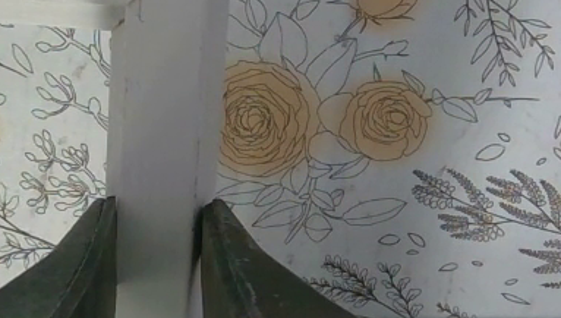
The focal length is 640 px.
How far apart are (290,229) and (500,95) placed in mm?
78

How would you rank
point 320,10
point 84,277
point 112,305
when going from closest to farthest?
point 84,277 → point 112,305 → point 320,10

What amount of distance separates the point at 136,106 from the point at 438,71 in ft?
0.358

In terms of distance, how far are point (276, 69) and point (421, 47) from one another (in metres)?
0.045

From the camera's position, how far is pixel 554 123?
21.4 cm

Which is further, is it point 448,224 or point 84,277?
point 448,224

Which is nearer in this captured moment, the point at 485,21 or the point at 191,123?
the point at 191,123

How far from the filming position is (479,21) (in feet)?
0.673

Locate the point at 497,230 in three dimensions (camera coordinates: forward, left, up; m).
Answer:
(0.222, -0.068, -0.023)

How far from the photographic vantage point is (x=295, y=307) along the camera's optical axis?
0.281ft

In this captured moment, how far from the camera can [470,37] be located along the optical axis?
0.206 meters

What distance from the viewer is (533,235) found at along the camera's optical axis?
22.2 centimetres

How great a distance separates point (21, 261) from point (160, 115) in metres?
0.118

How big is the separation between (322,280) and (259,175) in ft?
0.141

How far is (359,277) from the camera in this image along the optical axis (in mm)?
224

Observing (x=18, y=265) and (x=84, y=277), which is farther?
(x=18, y=265)

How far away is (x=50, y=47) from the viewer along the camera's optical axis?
0.202 meters

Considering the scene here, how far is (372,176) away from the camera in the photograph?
21.6cm

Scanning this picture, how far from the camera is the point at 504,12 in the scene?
205 millimetres

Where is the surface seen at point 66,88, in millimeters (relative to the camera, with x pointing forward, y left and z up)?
(205, 72, 24)

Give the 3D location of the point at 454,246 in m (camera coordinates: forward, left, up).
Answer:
(0.223, -0.055, -0.029)

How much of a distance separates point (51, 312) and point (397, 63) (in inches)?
6.03

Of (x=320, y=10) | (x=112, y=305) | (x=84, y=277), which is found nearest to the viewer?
(x=84, y=277)
